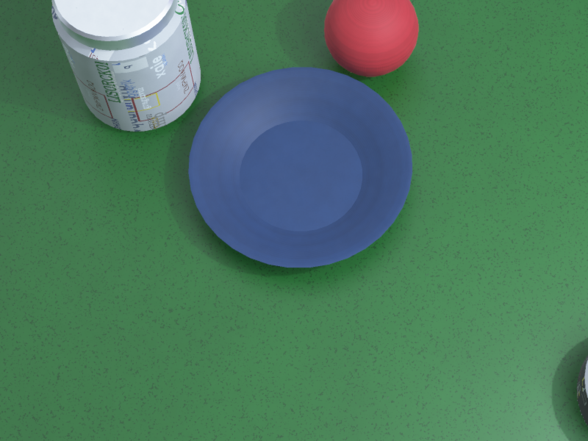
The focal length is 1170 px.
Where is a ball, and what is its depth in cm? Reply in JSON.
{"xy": [371, 34], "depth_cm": 79.7}
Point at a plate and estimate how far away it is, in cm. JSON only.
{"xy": [300, 167], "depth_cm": 82.0}
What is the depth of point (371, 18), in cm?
79.6
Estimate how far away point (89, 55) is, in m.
0.748
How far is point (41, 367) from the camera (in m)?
0.772
